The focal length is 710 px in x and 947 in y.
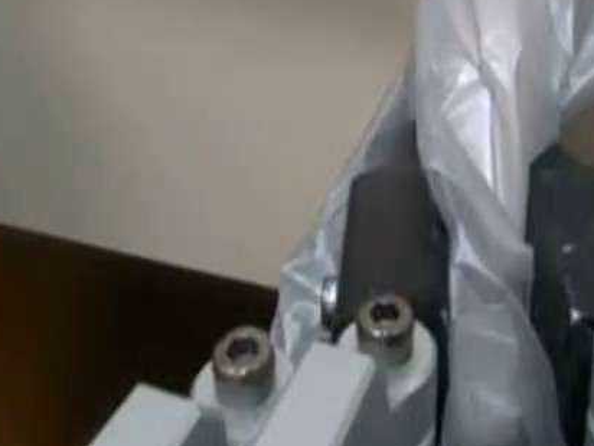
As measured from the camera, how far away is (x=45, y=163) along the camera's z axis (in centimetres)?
32.8

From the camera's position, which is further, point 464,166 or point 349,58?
point 349,58

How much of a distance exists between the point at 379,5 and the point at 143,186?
0.397 feet

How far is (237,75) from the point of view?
0.291 m

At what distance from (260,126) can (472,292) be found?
19.8 centimetres

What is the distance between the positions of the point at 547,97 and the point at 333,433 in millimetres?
63

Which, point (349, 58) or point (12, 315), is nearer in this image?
point (349, 58)

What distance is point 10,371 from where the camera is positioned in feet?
1.518

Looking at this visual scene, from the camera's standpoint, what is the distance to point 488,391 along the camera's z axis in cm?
10.0

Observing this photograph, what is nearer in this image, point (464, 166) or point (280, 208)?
point (464, 166)

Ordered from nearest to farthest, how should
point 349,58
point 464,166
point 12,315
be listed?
point 464,166
point 349,58
point 12,315

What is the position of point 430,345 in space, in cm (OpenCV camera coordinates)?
(1.8, 1.3, 9.6)

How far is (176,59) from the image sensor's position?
0.966 feet

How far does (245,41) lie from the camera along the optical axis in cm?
28.4

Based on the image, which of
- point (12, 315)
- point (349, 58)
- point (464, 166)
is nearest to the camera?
point (464, 166)

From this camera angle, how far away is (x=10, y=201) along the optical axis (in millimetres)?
340

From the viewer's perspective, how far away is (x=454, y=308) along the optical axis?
0.106 meters

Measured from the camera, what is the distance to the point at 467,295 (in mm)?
106

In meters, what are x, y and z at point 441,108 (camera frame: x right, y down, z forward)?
(0.024, -0.014, 0.116)

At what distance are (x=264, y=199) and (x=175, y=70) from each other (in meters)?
0.054

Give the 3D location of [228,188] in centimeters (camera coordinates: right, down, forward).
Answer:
(-2.8, -1.1, 30.9)

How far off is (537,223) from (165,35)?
21.1 centimetres
